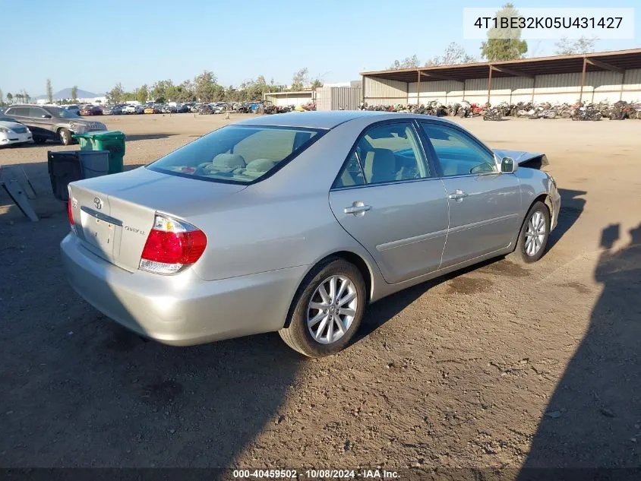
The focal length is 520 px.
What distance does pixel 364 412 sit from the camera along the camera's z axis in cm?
301

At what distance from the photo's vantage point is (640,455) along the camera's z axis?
2610mm

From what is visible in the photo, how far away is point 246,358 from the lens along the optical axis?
11.8ft

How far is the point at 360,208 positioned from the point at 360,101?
47.2 meters

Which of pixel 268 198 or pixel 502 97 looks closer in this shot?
pixel 268 198

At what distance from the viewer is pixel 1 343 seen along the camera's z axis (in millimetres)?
3723

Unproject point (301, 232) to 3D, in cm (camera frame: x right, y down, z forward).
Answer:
(-12, -5, 318)

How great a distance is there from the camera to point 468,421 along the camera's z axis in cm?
292

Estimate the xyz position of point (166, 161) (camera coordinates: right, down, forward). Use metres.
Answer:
(-1.18, -0.60, 3.95)

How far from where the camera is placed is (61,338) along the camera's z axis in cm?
380

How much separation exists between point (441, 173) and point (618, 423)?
2218 mm

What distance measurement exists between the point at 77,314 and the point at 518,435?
3361 mm

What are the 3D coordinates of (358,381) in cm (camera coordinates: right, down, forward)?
(24, 91, 333)

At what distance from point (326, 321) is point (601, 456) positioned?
5.68ft

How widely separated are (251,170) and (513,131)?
26847 mm

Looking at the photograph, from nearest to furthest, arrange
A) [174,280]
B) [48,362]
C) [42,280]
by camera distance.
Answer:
[174,280], [48,362], [42,280]

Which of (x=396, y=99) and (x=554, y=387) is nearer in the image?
(x=554, y=387)

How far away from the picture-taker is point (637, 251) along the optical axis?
19.8 ft

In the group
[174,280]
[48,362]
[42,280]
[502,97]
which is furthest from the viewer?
[502,97]

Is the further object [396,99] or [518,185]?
[396,99]

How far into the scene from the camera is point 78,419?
9.47ft

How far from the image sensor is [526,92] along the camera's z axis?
1836 inches

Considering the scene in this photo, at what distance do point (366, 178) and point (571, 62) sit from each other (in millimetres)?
42381
